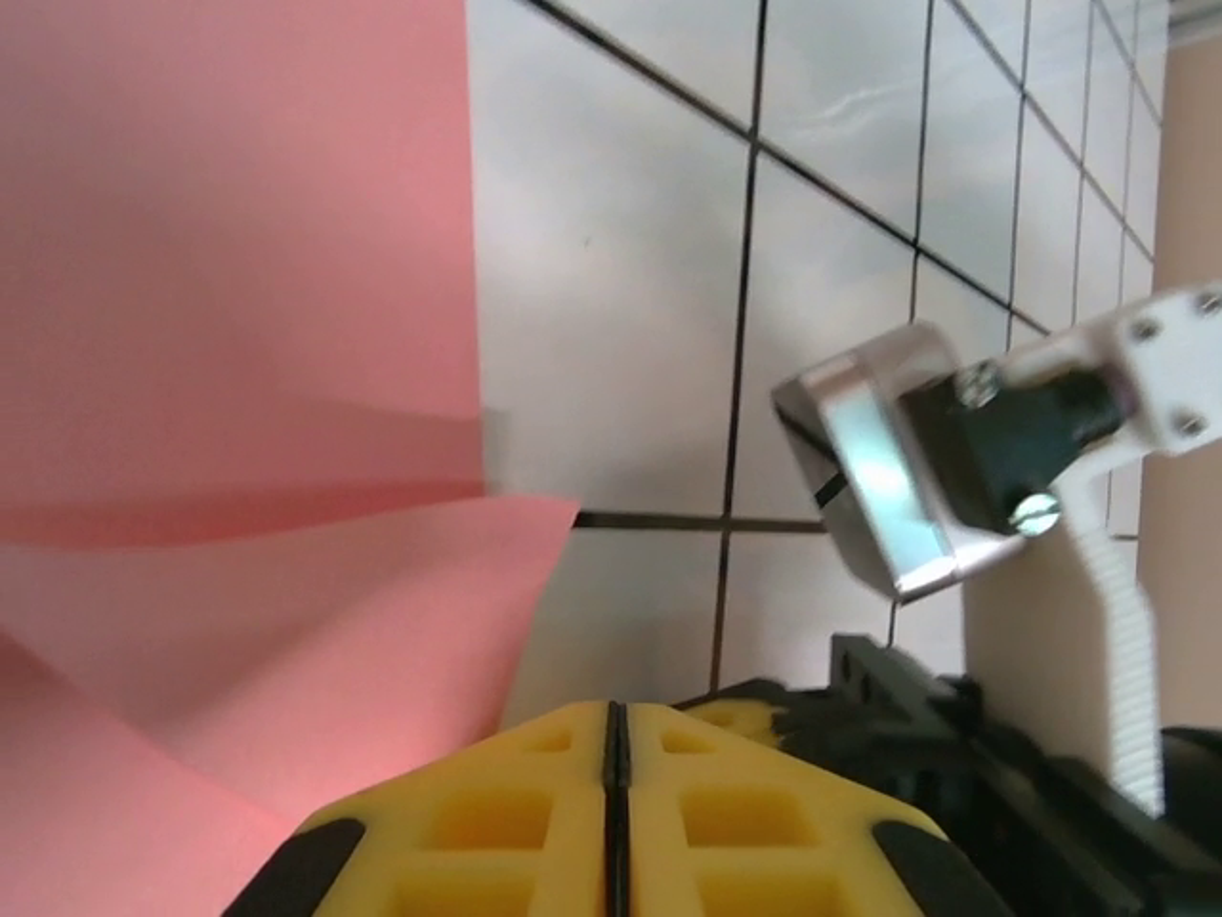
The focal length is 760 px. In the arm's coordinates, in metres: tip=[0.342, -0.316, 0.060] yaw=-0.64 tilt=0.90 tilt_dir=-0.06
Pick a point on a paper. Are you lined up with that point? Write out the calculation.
Paper: at (231, 287)
Where the gripper would land, going straight down: (399, 657)
Offset right in the picture ≈ -0.027 m
Offset up in the picture ≈ 0.060 m
Picture right, in the arm's axes = (cos(yaw), sin(yaw)) = (cos(-0.64), sin(-0.64)) = (0.802, -0.597)
Picture up, in the arm's axes = (-sin(yaw), cos(yaw)) = (0.597, 0.802)
Move = offset right × picture right + offset up × picture up = -0.027 × (0.802, -0.597) + 0.060 × (0.597, 0.802) = (0.014, 0.064) m
Target = tip + move = (0.342, -0.316) + (0.014, 0.064) = (0.356, -0.252) m
Distance to move = √(0.014² + 0.064²) = 0.066 m
Lined up (within 0.02 m)? 0.066 ≥ 0.02, so no
